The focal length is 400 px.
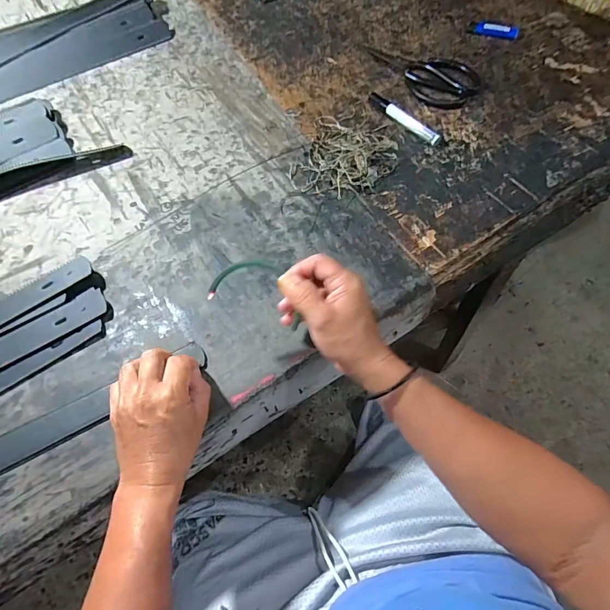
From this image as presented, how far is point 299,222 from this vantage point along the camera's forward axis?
1.688 feet

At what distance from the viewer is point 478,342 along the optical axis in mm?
1215

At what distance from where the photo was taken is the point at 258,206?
1.748 feet

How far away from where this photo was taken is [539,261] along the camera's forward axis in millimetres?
1355

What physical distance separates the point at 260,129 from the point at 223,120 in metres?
0.06

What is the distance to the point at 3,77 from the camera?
642 mm

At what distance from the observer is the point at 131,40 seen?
27.11 inches

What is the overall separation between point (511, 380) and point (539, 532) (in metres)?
1.00

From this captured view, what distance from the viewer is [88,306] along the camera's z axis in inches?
18.17

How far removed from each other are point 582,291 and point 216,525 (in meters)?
1.33

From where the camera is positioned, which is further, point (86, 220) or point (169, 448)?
point (86, 220)

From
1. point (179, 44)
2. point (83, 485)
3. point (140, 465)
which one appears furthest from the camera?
point (179, 44)

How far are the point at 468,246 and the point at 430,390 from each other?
0.734 feet

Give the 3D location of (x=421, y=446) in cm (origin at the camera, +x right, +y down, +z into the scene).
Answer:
(10.3, 12.5, 35.5)

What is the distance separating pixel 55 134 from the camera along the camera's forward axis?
0.57m

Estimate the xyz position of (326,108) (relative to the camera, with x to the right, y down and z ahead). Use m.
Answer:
(0.033, -0.303, 0.620)

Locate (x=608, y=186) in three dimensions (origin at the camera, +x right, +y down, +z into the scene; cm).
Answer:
(43.4, -17.0, 57.4)

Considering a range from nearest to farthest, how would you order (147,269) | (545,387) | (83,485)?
(83,485) → (147,269) → (545,387)

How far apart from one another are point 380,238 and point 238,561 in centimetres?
42.9

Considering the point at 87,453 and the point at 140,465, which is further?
the point at 87,453

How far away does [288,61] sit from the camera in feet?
2.22

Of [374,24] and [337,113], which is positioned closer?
[337,113]

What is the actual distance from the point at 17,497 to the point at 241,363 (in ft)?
0.79
